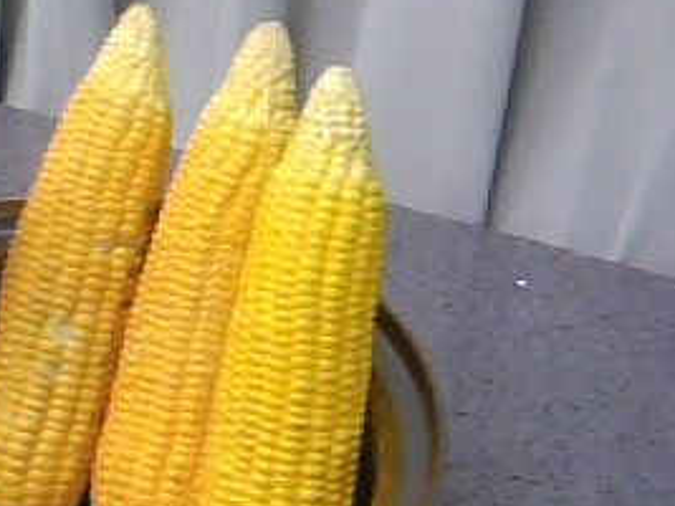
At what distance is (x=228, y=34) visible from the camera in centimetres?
75.5

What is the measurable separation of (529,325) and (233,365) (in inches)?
12.72

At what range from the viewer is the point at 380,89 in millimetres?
745

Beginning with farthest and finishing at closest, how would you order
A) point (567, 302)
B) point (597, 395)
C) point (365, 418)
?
point (567, 302), point (597, 395), point (365, 418)

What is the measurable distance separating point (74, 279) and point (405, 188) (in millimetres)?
380

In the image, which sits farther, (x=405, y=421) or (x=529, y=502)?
(x=529, y=502)

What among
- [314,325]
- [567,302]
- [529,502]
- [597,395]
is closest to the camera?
[314,325]

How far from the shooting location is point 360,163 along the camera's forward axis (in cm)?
38.5

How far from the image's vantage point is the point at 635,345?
0.682 metres

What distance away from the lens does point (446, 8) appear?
70.2cm

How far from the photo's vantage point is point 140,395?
42.2cm

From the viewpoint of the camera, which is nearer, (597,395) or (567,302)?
(597,395)

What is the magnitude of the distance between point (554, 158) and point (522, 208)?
0.038 metres

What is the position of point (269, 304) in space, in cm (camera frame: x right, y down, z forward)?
(-2.1, 1.6, 38.4)

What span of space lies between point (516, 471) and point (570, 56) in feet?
0.831

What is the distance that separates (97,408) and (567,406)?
27.7cm

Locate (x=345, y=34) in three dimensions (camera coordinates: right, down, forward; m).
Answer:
(0.004, -0.131, 0.748)

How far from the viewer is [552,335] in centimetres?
68.1

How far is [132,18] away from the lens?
43.6 centimetres

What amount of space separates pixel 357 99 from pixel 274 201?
4.1 cm

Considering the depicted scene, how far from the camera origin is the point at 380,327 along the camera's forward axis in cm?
42.7

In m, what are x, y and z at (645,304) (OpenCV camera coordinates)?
(0.174, 0.029, 0.718)

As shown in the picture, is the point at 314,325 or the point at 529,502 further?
the point at 529,502
